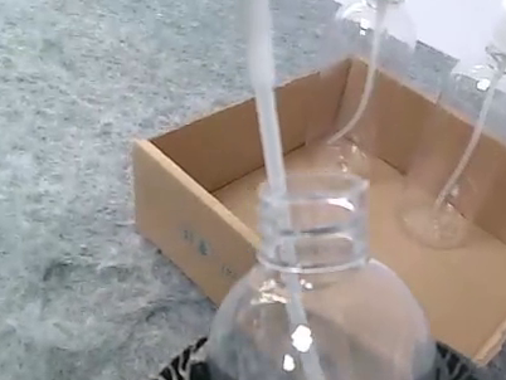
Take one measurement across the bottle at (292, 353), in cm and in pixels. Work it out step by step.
Actual size ~ 4.4 cm
Edges: (208, 353), (434, 353)
Size in pixels = 434 - 208 = 226 px
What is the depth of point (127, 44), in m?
0.381
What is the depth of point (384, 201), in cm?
32.0
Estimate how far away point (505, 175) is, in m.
0.294
